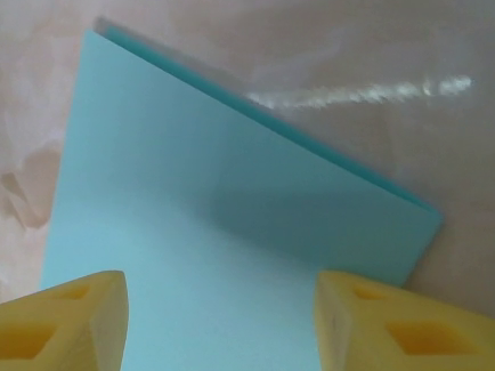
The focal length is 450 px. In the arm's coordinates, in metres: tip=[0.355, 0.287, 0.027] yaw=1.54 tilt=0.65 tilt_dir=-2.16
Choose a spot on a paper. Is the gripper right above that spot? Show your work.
Paper: at (220, 217)
Going straight down, the gripper lands at: (260, 262)
Gap right in the picture ≈ -0.011 m
Gap up in the picture ≈ 0.009 m
Picture right, in the arm's axes = (cos(yaw), sin(yaw)) = (cos(1.54), sin(1.54)) = (0.031, 1.000)
Picture up, in the arm's axes = (-sin(yaw), cos(yaw)) = (-1.000, 0.031)
Move = gap right × picture right + gap up × picture up = -0.011 × (0.031, 1.000) + 0.009 × (-1.000, 0.031) = (-0.009, -0.011) m
Goal = tip + move = (0.355, 0.287) + (-0.009, -0.011) = (0.346, 0.276) m
Distance to move = √((-0.009)² + (-0.011)²) = 0.014 m
Lined up (within 0.02 m)? 0.014 < 0.02, so yes
